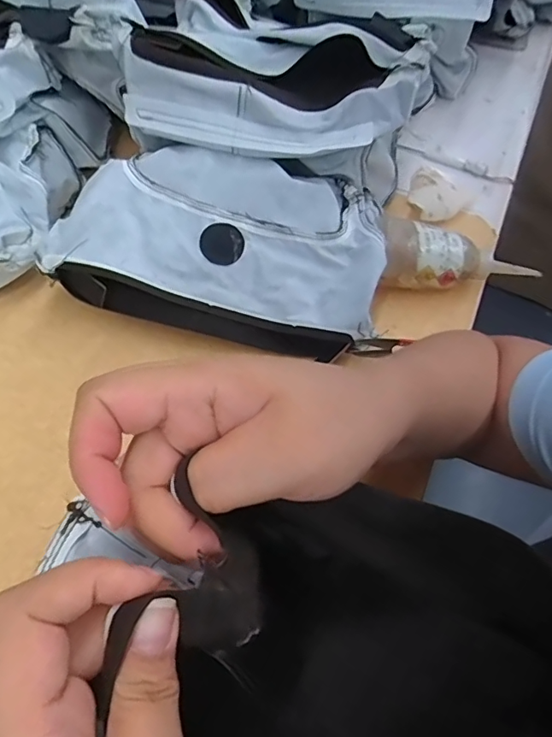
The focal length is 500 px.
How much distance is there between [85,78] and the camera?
1.777ft

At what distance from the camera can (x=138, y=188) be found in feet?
1.447

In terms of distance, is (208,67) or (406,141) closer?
(208,67)

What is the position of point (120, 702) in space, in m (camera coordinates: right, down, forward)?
(-0.044, 0.094, 0.141)

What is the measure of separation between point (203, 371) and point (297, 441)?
0.038m

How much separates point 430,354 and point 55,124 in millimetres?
473

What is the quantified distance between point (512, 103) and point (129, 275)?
2.023 ft

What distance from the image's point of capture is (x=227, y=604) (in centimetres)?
16.3

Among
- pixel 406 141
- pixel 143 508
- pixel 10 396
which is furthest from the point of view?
pixel 406 141

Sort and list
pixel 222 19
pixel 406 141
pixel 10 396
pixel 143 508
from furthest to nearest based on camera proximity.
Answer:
pixel 406 141 → pixel 222 19 → pixel 10 396 → pixel 143 508

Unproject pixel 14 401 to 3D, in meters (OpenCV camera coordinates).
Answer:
(-0.219, 0.028, 0.418)

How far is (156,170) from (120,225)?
0.065m

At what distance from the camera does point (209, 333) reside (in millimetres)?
445

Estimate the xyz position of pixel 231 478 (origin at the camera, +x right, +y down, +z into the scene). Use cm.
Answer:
(-1.4, 3.5, 15.9)

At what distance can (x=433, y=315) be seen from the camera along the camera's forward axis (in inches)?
19.76

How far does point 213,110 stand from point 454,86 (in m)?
0.412

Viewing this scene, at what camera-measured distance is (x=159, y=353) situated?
17.77 inches

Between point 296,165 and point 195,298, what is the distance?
18.1 centimetres

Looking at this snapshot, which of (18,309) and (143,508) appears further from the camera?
(18,309)

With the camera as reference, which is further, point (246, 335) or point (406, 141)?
point (406, 141)

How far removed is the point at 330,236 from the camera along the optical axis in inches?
17.29

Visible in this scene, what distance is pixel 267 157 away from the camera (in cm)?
47.4

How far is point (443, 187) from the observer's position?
553 millimetres
